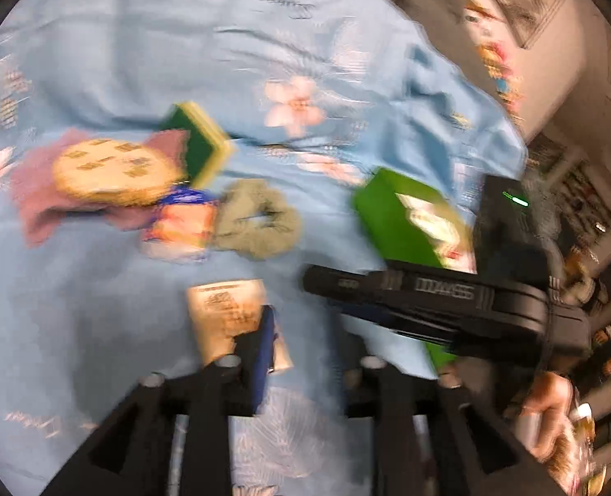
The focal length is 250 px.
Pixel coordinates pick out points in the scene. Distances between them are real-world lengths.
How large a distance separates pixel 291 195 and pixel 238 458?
269 mm

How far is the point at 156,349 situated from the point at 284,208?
0.592ft

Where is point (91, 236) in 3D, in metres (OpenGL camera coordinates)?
(-0.191, 0.011, -0.167)

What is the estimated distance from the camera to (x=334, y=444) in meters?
0.150

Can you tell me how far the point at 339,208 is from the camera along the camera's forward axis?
334mm

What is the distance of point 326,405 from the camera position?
0.557 feet

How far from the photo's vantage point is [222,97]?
0.279 meters

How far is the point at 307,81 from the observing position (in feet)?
0.990

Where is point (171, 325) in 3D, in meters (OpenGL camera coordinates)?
(-0.099, -0.057, -0.162)

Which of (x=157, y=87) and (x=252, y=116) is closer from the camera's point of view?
(x=157, y=87)

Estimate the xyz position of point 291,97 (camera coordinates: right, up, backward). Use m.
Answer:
(-0.019, 0.211, -0.311)

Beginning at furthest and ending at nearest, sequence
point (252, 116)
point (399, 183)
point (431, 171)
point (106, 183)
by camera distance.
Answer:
point (431, 171) → point (399, 183) → point (252, 116) → point (106, 183)

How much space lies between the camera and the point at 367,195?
12.72 inches

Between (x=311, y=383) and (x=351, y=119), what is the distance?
1.217 ft

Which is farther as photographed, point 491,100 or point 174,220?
point 491,100

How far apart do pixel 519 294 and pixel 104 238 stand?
0.282 meters

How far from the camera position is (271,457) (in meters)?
0.128

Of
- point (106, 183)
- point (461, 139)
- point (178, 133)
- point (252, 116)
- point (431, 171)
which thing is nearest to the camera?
point (106, 183)

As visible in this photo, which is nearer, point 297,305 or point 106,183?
point 106,183

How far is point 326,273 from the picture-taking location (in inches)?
5.83

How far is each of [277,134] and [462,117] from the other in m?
0.431

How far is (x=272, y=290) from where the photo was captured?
21.7 cm
